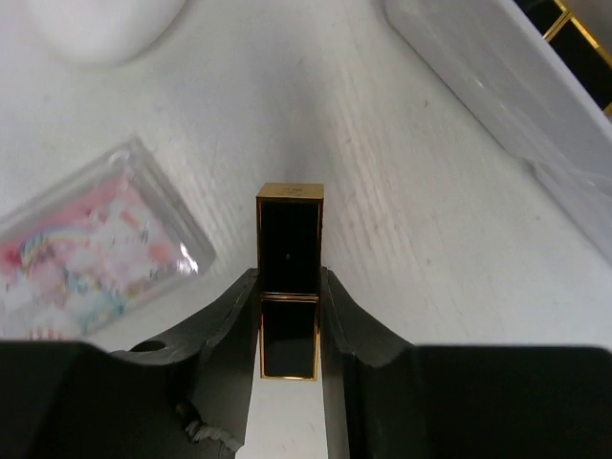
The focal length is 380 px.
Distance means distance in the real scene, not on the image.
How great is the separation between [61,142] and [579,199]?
0.711 ft

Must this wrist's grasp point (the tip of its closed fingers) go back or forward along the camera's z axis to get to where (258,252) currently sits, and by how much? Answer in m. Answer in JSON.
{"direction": "back", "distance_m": 0.022}

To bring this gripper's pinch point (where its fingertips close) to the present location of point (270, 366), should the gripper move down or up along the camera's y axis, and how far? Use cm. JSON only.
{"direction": "down", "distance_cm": 3.4}

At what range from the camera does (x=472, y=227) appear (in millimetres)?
180

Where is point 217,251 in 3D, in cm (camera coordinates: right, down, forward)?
(-4.2, 0.8, 17.8)

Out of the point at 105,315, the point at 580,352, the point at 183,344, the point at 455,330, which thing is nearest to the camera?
the point at 580,352

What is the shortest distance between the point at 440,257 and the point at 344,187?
0.197ft

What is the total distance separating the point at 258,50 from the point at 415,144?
0.078m

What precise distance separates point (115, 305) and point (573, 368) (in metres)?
0.177

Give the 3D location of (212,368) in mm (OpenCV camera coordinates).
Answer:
(-17, 25, 69)

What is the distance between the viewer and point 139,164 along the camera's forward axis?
0.157 metres

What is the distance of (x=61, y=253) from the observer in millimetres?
161

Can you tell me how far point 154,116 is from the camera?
0.516ft

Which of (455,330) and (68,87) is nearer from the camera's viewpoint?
(68,87)

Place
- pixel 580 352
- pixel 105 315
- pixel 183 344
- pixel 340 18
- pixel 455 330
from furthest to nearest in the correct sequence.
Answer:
pixel 455 330
pixel 105 315
pixel 340 18
pixel 183 344
pixel 580 352

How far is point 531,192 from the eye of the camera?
0.175 meters

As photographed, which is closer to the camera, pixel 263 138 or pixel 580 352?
pixel 580 352

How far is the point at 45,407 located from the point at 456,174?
172 millimetres

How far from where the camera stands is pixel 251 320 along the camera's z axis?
0.114 m

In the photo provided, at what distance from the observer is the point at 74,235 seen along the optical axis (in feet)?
0.520

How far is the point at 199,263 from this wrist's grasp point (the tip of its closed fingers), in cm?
4.7

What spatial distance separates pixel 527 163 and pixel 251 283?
0.452 ft

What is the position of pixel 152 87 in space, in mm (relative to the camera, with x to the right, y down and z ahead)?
(-64, -61, 154)

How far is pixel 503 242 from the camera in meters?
0.183

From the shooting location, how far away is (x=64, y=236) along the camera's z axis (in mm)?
158

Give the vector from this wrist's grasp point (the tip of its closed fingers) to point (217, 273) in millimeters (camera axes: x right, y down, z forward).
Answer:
(-37, 2, 32)

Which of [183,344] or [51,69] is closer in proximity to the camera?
[183,344]
